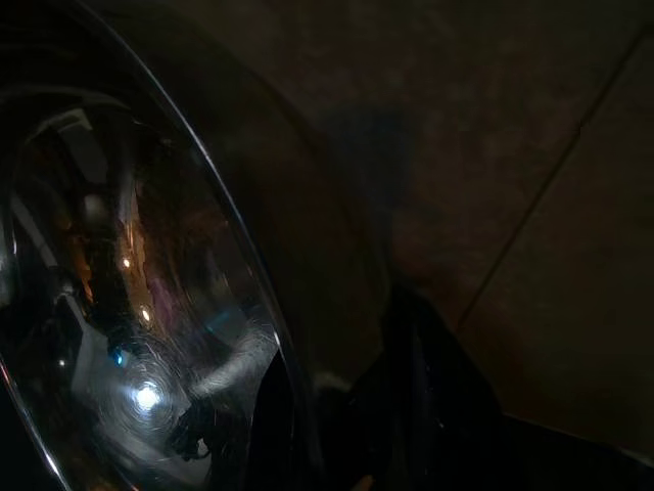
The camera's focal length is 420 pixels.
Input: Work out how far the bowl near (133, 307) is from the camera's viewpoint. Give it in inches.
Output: 6.3 in
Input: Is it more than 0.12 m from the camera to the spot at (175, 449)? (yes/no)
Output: yes
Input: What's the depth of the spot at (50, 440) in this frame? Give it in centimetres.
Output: 17.2 cm
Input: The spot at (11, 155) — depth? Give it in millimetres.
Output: 139 mm
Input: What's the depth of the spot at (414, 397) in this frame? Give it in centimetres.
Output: 7.2 cm
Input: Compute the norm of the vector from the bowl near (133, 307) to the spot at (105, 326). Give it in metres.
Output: 0.020 m
